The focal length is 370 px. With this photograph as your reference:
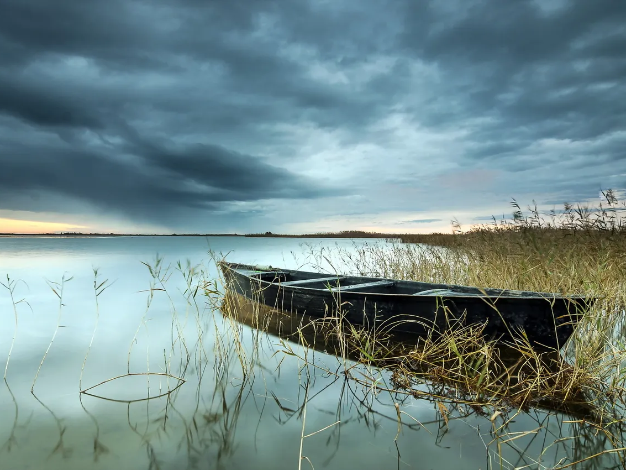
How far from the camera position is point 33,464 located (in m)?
3.27

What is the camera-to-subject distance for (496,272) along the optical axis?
774 centimetres

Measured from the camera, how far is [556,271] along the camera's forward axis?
6538mm

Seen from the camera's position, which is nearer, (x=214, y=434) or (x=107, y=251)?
(x=214, y=434)

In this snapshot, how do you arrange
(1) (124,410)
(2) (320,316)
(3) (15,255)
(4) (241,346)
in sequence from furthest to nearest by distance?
(3) (15,255) → (2) (320,316) → (4) (241,346) → (1) (124,410)

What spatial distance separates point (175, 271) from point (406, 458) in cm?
1776

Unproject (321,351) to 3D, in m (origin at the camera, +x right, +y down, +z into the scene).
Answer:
(0.14, 1.89, 6.04)

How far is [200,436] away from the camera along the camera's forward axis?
359cm

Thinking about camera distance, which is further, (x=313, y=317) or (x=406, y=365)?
(x=313, y=317)

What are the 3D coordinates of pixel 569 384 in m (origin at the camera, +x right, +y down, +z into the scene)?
(2.45, 1.42, 3.47)

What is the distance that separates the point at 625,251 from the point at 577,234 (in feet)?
3.36

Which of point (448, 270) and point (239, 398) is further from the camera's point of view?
point (448, 270)

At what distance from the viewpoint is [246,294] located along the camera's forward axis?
8.41 metres

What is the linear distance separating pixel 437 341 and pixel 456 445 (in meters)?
1.53

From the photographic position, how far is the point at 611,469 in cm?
269

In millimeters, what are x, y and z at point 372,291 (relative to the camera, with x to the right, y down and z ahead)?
(1165, 1092, 7221)

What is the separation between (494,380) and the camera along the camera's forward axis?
383 cm

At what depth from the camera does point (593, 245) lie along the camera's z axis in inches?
304

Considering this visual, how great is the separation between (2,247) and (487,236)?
57.0m

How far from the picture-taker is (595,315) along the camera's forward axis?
4.25m

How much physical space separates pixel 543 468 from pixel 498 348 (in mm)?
2361

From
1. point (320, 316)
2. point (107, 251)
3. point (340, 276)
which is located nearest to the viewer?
point (320, 316)

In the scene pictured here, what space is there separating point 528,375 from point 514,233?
667 cm
